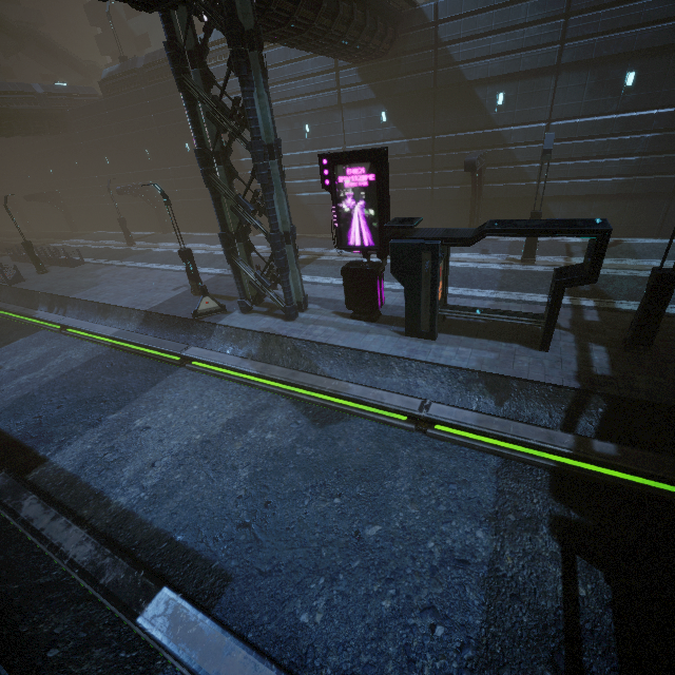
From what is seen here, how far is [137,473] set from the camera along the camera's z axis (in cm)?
963

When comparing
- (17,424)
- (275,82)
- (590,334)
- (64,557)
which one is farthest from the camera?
(275,82)

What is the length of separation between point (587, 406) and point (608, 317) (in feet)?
15.6

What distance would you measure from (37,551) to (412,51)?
26083mm

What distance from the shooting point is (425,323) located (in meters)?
11.7

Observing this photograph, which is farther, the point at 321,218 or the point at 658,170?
the point at 321,218

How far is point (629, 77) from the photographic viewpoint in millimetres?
15609

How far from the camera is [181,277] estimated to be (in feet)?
70.2

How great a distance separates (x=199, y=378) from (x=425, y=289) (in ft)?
30.4

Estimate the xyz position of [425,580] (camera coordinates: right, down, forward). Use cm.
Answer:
(171, 472, 655)

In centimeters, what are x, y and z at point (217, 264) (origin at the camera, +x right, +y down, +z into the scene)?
(-821, -503, 2316)

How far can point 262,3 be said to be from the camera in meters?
10.5

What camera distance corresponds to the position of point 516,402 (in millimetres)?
9672

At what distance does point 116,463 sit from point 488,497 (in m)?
10.3

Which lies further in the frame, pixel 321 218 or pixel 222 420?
pixel 321 218

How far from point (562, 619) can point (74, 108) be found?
48.5m

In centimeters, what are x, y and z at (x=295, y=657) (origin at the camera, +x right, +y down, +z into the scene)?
(-71, 548, 578)

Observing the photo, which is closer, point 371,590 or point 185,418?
point 371,590

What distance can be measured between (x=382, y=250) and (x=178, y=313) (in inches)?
416

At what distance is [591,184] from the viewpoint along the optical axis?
59.1 feet

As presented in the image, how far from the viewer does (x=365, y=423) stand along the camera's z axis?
405 inches

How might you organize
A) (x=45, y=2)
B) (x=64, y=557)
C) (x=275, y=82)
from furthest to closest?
(x=45, y=2) > (x=275, y=82) > (x=64, y=557)

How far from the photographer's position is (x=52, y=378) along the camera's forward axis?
14.7m
